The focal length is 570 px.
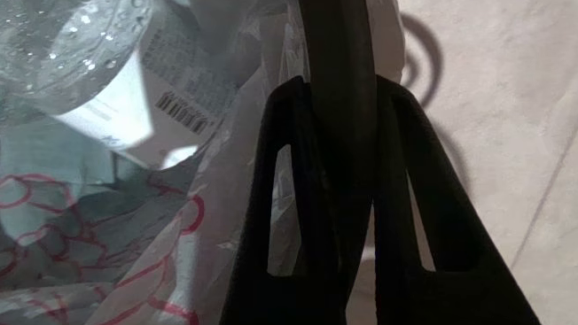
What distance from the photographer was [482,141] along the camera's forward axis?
1.423ft

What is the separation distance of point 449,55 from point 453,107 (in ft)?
0.133

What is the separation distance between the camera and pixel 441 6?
0.392 m

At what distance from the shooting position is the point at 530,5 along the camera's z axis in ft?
1.286

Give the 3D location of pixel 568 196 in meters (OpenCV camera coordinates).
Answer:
(0.222, 0.026, 0.453)

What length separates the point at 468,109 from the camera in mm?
423

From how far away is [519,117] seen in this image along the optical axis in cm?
42.6

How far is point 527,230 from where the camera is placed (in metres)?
0.464

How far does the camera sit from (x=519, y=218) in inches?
18.10

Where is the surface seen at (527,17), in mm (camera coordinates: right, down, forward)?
(169, -103, 395)

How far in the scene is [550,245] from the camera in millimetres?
470

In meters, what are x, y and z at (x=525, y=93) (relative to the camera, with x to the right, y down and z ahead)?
(0.175, -0.051, 0.419)

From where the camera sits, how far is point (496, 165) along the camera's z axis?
0.441 meters
